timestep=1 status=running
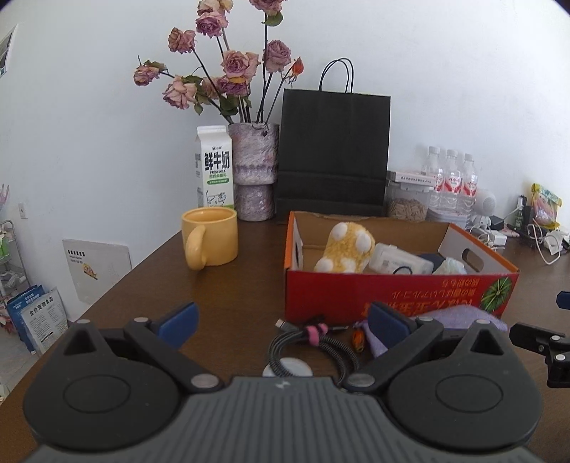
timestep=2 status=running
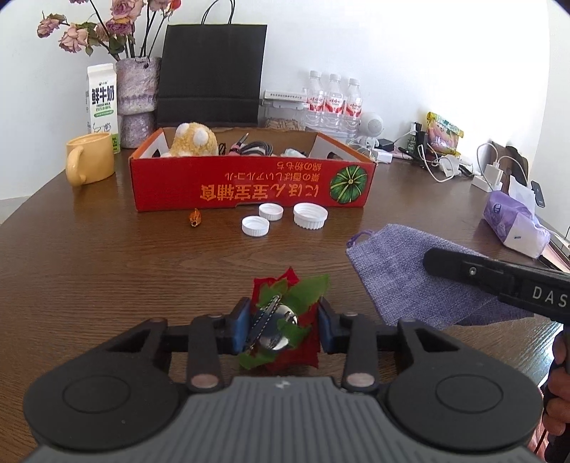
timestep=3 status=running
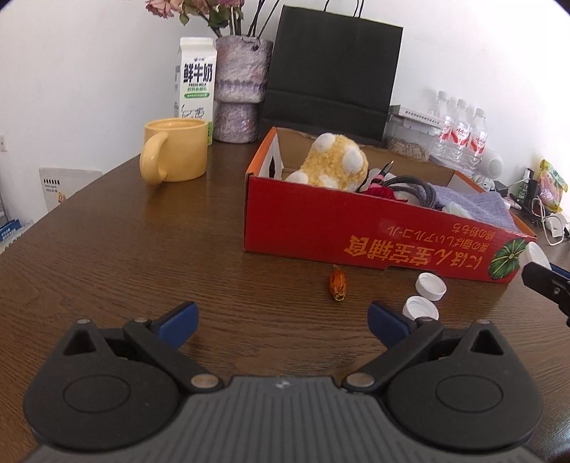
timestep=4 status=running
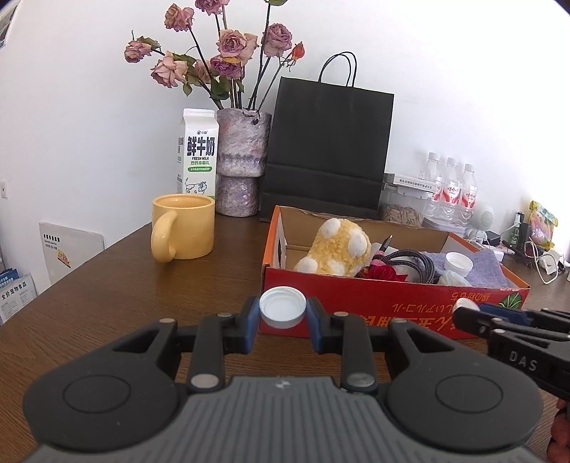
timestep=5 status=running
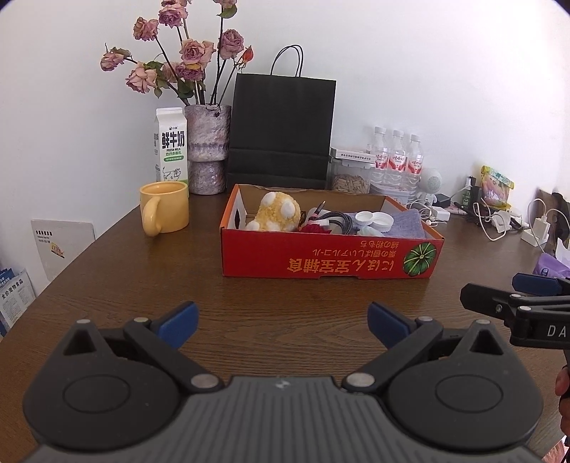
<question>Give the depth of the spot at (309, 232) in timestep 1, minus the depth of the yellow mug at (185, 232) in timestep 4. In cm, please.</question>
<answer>14.6</answer>
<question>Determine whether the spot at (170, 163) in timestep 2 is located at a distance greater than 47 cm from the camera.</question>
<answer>No.</answer>
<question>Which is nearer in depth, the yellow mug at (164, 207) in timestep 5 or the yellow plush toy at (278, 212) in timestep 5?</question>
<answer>yellow plush toy</answer>
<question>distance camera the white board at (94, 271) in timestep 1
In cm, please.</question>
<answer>92.2</answer>
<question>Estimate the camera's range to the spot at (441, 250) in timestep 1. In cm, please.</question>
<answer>48.0</answer>
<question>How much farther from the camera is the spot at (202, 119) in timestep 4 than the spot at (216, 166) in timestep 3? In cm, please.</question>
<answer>8.1</answer>
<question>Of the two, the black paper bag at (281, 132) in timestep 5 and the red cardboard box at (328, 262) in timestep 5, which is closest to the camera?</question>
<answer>red cardboard box</answer>
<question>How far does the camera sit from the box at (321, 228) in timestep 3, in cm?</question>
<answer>21.4</answer>
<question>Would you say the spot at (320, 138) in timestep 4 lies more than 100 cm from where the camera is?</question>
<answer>No.</answer>
